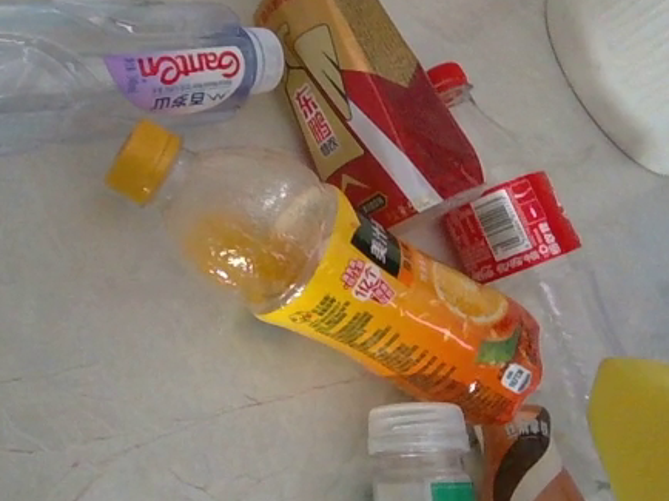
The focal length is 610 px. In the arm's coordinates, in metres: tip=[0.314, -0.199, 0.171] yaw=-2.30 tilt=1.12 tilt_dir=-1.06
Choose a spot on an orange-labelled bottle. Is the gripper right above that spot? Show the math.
Orange-labelled bottle: at (390, 292)
Where the gripper would land: (35, 474)
Offset right in the picture ≈ 0.109 m
Offset up in the picture ≈ 0.066 m
Picture right, in the arm's axes = (cos(yaw), sin(yaw)) = (cos(-2.30), sin(-2.30)) = (-0.666, -0.746)
Picture up, in the arm's axes = (-sin(yaw), cos(yaw)) = (0.746, -0.666)
Move = offset right × picture right + offset up × picture up = 0.109 × (-0.666, -0.746) + 0.066 × (0.746, -0.666) = (-0.023, -0.125) m
Goal = tip + move = (0.314, -0.199) + (-0.023, -0.125) = (0.291, -0.324) m
Length of the move = √((-0.023)² + (-0.125)²) = 0.127 m
Lined up (within 0.02 m)? 0.127 ≥ 0.02, so no
